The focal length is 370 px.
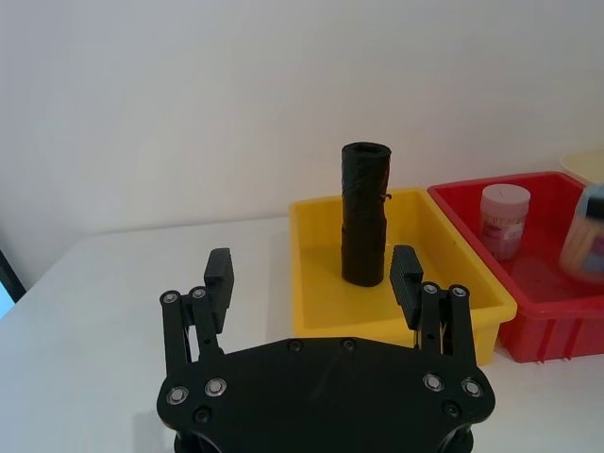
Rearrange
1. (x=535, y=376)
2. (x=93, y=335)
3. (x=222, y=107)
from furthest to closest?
(x=222, y=107) > (x=93, y=335) > (x=535, y=376)

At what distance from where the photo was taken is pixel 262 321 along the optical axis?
400 mm

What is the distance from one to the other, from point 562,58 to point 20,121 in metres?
0.738

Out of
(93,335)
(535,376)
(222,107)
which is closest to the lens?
(535,376)

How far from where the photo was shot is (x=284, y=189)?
21.77 inches

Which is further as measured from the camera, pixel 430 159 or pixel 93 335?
pixel 430 159

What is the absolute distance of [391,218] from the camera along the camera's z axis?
0.490 m

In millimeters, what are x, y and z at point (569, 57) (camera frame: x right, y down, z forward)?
(372, -237, 509)

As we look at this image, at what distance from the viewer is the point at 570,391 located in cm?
31.4

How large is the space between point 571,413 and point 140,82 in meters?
0.567

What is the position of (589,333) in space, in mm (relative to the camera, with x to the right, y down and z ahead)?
(235, 86, 299)

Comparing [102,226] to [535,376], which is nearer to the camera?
[535,376]

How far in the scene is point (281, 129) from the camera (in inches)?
20.14

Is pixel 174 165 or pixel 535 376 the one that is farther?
pixel 174 165

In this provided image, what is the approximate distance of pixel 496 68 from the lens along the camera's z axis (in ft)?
1.640

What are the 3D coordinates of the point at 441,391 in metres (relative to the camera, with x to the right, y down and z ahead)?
(0.038, 0.044, 0.100)

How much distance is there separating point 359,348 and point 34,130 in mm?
555

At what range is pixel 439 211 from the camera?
42.6 centimetres

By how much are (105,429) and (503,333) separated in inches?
14.04

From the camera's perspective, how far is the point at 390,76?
0.490 m

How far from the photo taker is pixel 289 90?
1.597 ft

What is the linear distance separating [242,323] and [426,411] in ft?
1.061

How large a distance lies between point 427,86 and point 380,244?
247 millimetres
